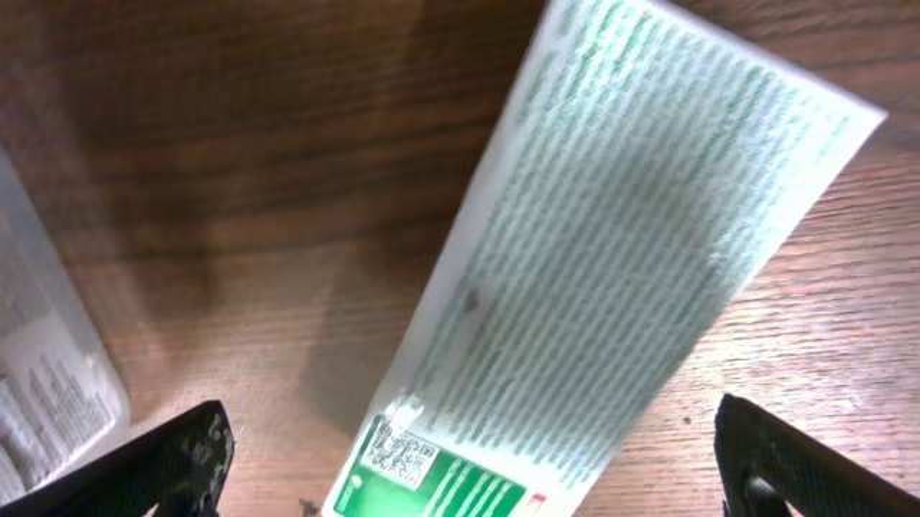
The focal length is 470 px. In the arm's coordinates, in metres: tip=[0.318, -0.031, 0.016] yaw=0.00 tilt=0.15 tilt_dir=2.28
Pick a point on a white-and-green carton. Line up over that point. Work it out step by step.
White-and-green carton: at (672, 144)
Spot straight below the gripper: (454, 427)
Error right in the image ≈ 0.033 m
Error up in the image ≈ 0.057 m
Image right, in the arm's axes = (cos(yaw), sin(yaw)) = (cos(0.00), sin(0.00)) = (1.000, 0.000)
Image up, in the arm's axes = (-sin(yaw), cos(yaw)) = (0.000, 1.000)
Move = error right × image right + error up × image up = 0.033 × (1.000, 0.000) + 0.057 × (0.000, 1.000) = (0.033, 0.057) m
Target = tip + move = (0.318, -0.031) + (0.033, 0.057) = (0.351, 0.026) m
Length of the move = √(0.033² + 0.057²) = 0.066 m
Lined up to begin with (within 0.02 m)? 0.066 ≥ 0.02, so no
